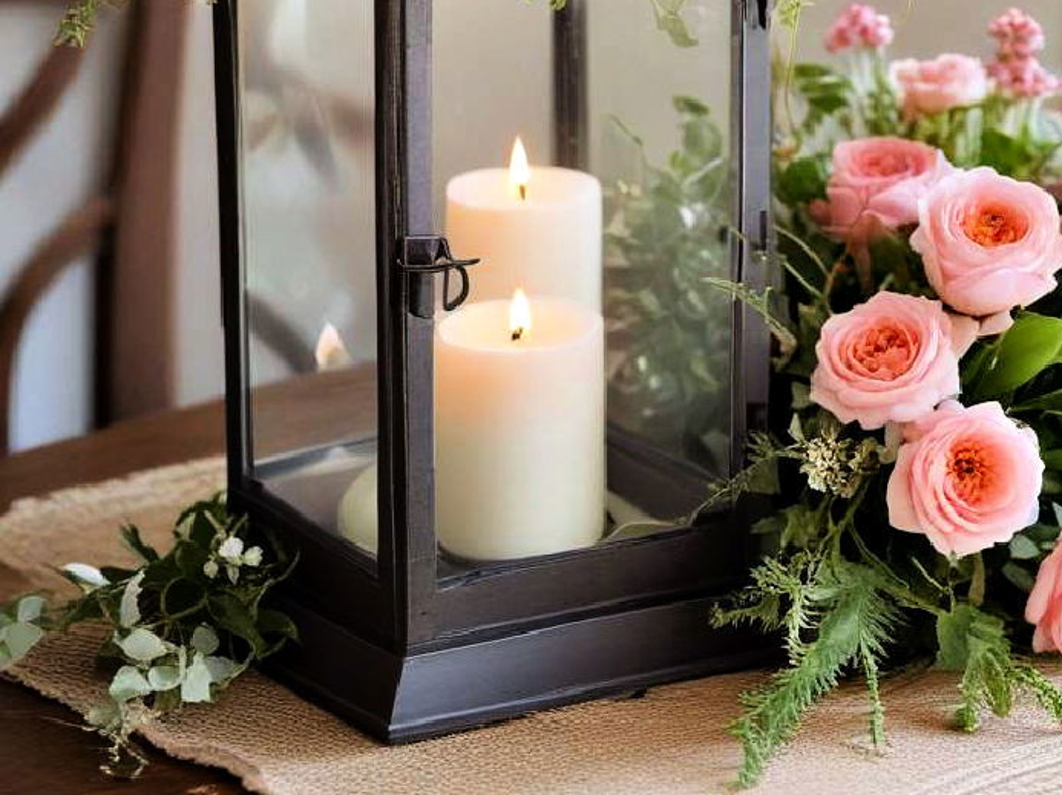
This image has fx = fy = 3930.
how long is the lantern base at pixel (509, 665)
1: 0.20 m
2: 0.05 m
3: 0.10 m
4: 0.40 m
1
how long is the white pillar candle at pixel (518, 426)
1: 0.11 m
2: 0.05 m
1
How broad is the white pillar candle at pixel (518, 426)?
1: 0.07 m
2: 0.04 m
1
